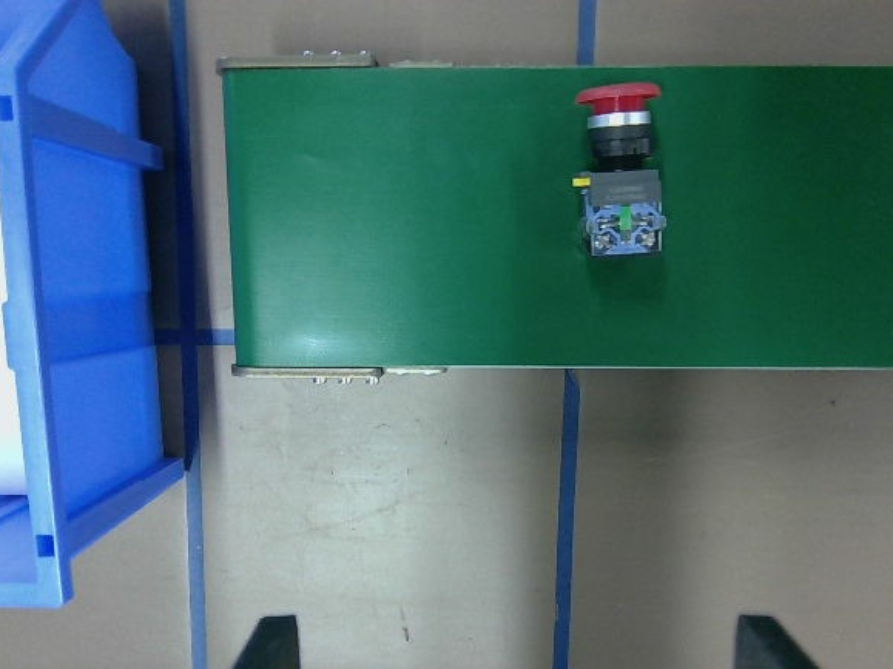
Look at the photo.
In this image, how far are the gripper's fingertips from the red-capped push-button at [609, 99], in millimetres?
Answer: The Euclidean distance from the gripper fingertips to the red-capped push-button at [609, 99] is 266mm.
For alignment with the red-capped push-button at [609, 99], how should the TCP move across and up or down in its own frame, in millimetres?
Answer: The alignment correction needed for the red-capped push-button at [609, 99] in the tool frame is 53mm to the right and 166mm up.
